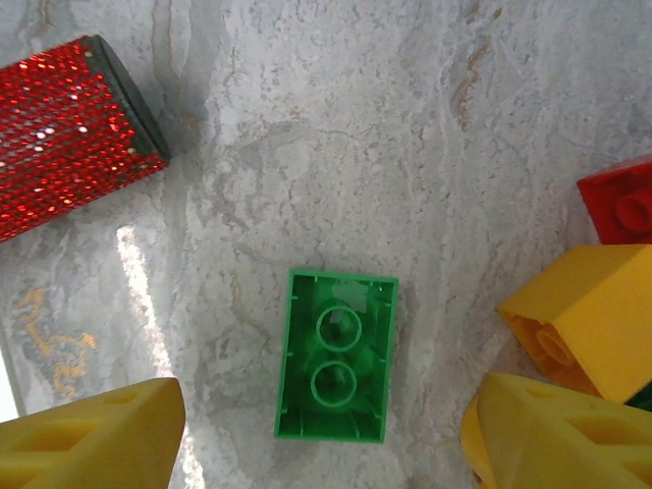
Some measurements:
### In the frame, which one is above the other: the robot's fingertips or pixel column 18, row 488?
the robot's fingertips

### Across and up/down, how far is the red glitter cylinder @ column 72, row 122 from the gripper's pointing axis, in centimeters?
6.3 centimeters left, 5.8 centimeters up

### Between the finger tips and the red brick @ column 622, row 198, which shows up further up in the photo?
the red brick @ column 622, row 198

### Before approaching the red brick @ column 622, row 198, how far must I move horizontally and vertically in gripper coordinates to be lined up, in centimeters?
9.7 centimeters right, 3.0 centimeters up

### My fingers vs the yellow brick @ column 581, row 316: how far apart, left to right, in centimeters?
7.1 centimeters right

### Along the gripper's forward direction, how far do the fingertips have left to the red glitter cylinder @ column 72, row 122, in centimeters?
3.0 centimeters

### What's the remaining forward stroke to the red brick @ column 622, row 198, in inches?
2.2 inches

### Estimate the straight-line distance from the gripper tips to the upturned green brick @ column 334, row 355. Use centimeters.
2.8 centimeters

